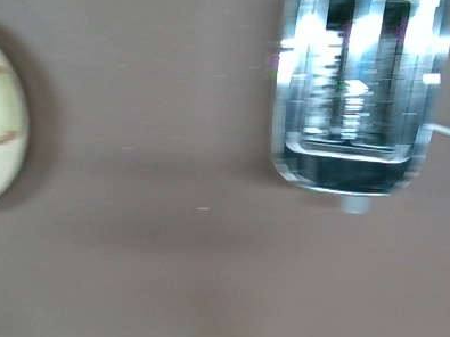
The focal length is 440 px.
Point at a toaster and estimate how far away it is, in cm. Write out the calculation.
Position in the image: (362, 79)
Opposite edges: (277, 68), (439, 81)
Span in the image = √((439 − 277)² + (81 − 68)²) = 163 px
Physical span ≈ 15.8 cm
Depth = focal length × physical span / span in the image = 440 × 15.8 / 163 = 42.7 cm
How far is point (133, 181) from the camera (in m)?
0.67
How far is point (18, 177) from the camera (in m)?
0.69
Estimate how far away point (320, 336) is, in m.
0.71
